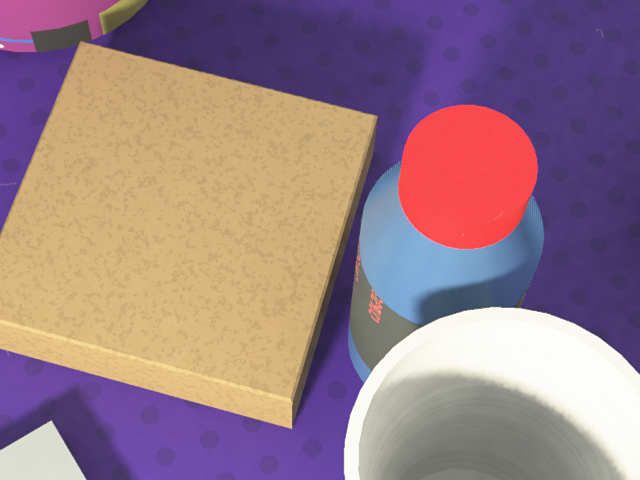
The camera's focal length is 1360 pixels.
[request] How far does the camera sit from point x=517, y=279? [mm]
[reply] The camera is 324 mm from point x=517, y=279.
[request] Quick one: depth of the box located at x=182, y=232? [mm]
[reply] Maybe 388 mm.
[request] Work out how far point x=353, y=0 is from the camera's viewpoint. [mm]
[reply] I'd say 453 mm.
[request] does the camera sit more than 100 mm from the bottle located at x=445, y=230
Answer yes or no.
[reply] Yes
[request] how far past point x=409, y=430 is point x=613, y=225, depth-wise
[mm]
[reply] My estimate is 76 mm.
[request] Farther one, point x=497, y=99 or point x=211, y=359?
[reply] Point x=497, y=99.
[request] From the camera, how far is point x=355, y=229? [mm]
[reply] 418 mm or so.
[request] how far between the box located at x=182, y=232 and the bottle located at x=445, y=230
[mm]
[reply] My estimate is 109 mm.
